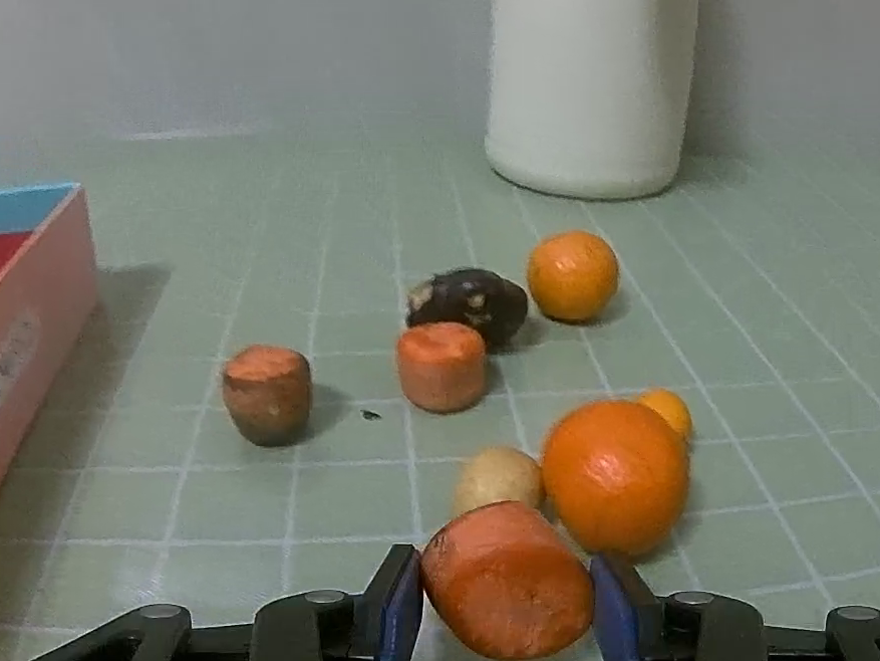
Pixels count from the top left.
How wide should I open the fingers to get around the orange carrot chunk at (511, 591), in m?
around 0.026m

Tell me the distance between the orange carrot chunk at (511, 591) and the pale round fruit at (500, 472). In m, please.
around 0.069m

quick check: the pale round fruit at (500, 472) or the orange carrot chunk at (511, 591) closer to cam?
the orange carrot chunk

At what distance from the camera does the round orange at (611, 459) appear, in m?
around 0.182m

